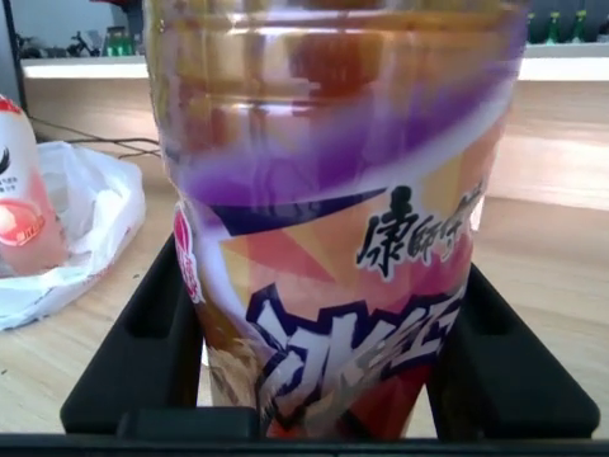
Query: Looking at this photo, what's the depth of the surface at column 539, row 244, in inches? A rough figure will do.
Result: Around 17 inches.
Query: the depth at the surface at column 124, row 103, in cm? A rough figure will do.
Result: Around 73 centimeters.
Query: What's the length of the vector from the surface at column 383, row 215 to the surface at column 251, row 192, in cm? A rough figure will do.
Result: Around 2 centimeters.
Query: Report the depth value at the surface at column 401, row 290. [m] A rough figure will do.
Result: Around 0.07 meters.
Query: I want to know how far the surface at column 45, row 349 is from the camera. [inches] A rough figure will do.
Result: Around 13 inches.
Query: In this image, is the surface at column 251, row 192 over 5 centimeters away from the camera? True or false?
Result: True.
